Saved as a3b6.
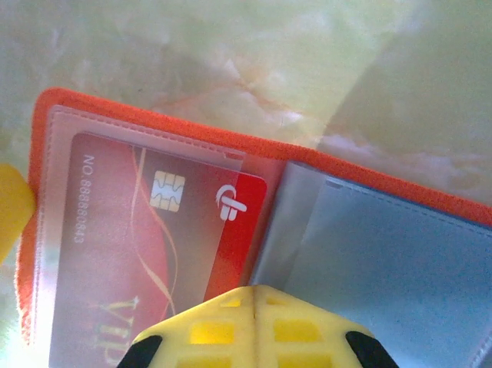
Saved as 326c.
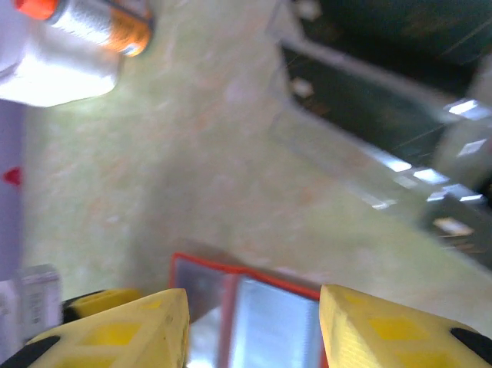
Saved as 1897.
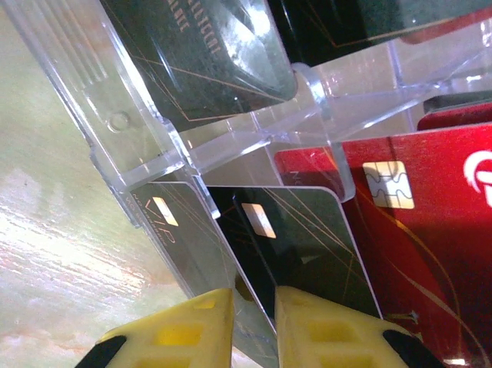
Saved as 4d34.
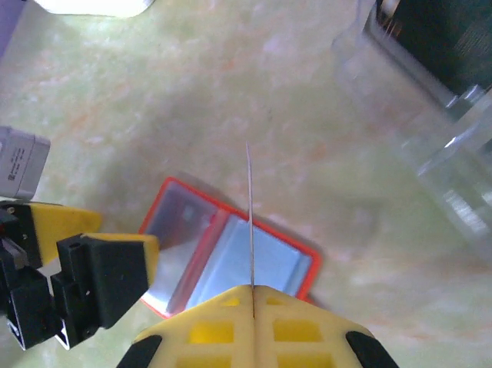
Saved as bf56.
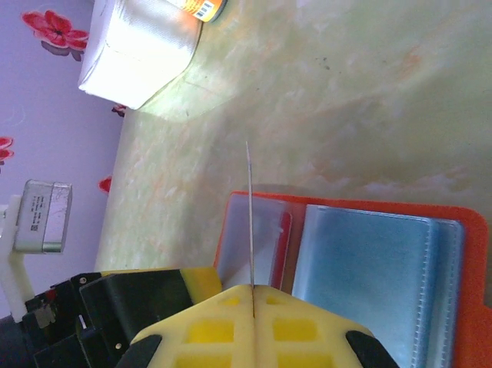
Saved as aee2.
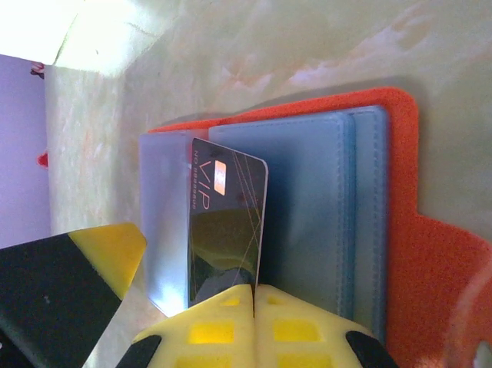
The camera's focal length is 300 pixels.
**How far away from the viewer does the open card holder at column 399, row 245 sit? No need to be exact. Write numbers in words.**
seven centimetres

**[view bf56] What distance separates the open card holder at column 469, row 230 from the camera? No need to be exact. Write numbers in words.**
ten centimetres

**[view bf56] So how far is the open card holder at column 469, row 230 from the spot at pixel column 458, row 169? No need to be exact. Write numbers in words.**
two centimetres

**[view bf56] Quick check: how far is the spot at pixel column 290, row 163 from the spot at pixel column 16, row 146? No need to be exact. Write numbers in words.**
fifty-nine centimetres

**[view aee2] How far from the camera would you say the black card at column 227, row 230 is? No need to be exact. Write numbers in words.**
eleven centimetres

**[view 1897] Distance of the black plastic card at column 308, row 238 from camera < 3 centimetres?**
no

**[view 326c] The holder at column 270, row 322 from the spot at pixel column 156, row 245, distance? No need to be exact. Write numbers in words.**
fifteen centimetres

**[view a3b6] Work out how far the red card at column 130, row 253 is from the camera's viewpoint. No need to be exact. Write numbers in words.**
ten centimetres

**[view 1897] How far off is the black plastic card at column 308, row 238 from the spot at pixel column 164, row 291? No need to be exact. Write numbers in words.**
nine centimetres

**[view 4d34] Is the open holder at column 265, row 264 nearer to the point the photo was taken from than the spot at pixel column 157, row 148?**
yes

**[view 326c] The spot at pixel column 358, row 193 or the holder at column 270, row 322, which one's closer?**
the spot at pixel column 358, row 193

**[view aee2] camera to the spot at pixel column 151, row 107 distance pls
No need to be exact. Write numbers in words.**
eighteen centimetres

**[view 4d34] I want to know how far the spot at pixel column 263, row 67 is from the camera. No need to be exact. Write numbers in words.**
twenty-six centimetres

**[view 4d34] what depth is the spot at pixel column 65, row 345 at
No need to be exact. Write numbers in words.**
seventeen centimetres

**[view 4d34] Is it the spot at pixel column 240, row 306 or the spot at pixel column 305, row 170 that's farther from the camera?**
the spot at pixel column 305, row 170

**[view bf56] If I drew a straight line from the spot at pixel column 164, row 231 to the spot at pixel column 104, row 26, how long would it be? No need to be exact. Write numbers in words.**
twenty-five centimetres

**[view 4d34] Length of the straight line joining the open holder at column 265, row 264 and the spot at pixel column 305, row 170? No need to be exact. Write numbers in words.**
seven centimetres

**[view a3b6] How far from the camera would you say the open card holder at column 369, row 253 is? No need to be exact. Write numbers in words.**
eight centimetres

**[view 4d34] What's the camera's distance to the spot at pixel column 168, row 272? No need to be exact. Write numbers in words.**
twenty-four centimetres

